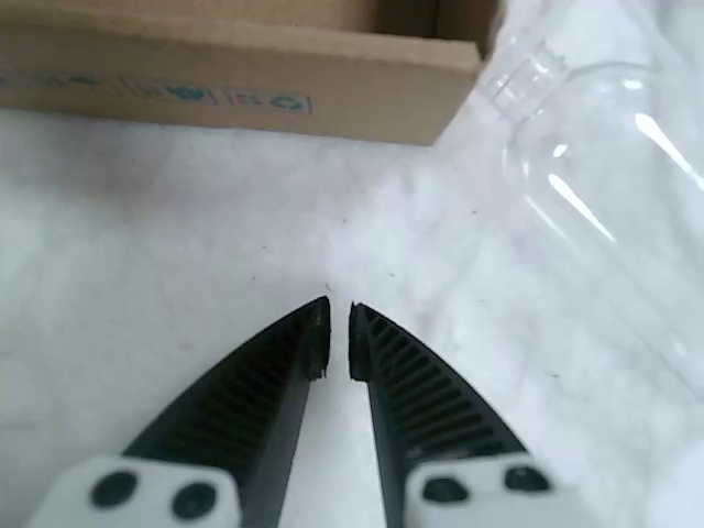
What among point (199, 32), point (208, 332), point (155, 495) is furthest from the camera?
point (208, 332)

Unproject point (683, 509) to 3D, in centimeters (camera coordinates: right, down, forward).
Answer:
(10.2, 7.8, 15.6)

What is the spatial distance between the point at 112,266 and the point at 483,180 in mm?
120

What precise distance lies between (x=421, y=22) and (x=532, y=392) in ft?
0.408

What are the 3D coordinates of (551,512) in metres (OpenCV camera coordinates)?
(0.029, 0.038, 0.077)

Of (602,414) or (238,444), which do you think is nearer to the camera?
(238,444)

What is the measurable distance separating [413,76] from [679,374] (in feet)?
0.423

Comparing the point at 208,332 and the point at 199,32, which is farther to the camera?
the point at 208,332

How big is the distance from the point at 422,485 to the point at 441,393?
27 mm

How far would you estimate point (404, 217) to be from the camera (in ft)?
0.529

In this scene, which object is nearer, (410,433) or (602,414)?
(410,433)

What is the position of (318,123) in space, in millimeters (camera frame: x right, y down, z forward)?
(-13, -42, 147)

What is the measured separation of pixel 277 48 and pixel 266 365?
0.222ft

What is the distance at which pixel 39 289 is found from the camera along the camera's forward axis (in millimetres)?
152

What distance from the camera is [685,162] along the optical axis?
0.163 metres

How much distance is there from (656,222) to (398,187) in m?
0.085

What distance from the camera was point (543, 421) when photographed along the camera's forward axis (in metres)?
0.157

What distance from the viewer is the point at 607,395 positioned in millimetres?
158

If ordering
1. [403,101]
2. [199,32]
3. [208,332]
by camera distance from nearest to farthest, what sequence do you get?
[199,32] → [403,101] → [208,332]

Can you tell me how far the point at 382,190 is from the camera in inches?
6.35

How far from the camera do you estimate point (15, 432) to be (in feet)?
0.493

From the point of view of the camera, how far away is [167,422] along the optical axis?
0.303 feet

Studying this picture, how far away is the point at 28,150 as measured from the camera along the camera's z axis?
158mm
